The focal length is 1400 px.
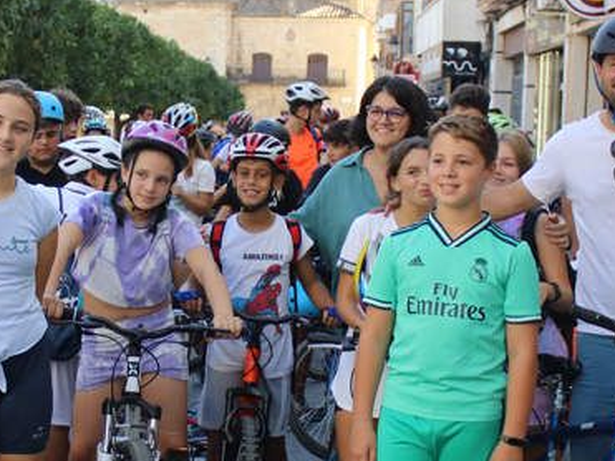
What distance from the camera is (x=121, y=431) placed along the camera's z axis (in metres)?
4.85

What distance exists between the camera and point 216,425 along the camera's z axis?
573 centimetres

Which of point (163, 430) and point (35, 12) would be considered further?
point (35, 12)

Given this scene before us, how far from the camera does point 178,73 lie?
6000 cm

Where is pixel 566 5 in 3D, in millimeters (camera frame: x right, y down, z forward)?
(3162, -2750, 17589)

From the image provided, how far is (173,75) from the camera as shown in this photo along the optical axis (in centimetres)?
5892

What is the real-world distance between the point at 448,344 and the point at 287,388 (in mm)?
1750

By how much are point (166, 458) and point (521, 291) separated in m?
1.74

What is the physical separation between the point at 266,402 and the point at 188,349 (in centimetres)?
51

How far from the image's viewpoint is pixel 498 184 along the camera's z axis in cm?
674

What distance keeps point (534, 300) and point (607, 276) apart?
80 centimetres

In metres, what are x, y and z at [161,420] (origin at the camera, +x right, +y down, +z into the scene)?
(-0.56, 0.73, 5.36)

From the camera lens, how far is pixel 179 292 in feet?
17.7

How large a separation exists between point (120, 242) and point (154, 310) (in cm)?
31

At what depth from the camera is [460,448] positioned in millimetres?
4288

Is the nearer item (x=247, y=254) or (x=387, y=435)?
(x=387, y=435)

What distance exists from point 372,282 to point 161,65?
5387 cm

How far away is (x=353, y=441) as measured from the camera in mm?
4444

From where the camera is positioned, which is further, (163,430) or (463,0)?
(463,0)

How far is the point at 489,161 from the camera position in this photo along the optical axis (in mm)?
4422

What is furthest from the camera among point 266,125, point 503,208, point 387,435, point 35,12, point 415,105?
point 35,12

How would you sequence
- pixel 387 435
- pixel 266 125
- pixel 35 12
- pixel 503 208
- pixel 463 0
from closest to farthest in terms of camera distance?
1. pixel 387 435
2. pixel 503 208
3. pixel 266 125
4. pixel 35 12
5. pixel 463 0

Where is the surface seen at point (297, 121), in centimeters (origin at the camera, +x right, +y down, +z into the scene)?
(-9, -91, 1182)
